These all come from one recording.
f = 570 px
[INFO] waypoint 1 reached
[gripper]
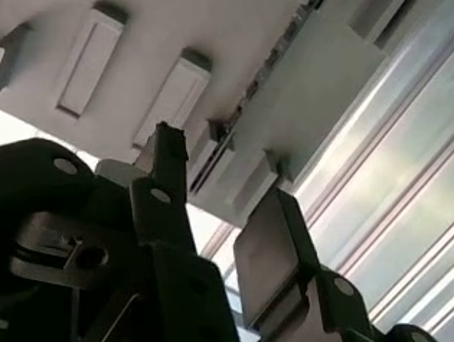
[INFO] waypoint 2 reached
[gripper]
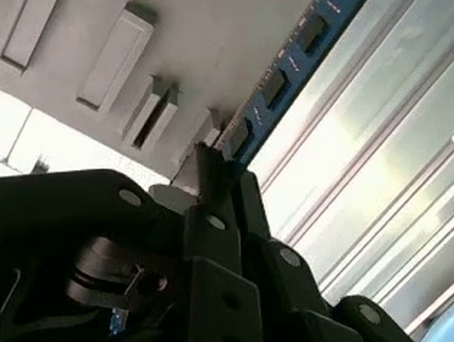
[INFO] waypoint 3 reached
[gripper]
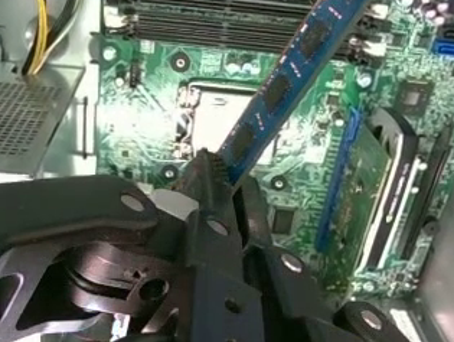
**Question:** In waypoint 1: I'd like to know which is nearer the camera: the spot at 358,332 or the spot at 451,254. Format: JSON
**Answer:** {"result": "spot at 358,332"}

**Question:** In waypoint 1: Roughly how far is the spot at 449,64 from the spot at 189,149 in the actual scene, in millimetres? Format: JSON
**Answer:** {"result_mm": 139}

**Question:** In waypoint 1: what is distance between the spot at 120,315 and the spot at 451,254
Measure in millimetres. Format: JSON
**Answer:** {"result_mm": 311}

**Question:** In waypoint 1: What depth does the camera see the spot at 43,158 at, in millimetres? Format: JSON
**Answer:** {"result_mm": 109}

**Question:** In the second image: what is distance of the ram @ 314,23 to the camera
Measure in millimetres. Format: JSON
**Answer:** {"result_mm": 161}

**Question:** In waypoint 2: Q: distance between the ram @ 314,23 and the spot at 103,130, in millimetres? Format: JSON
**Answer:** {"result_mm": 181}

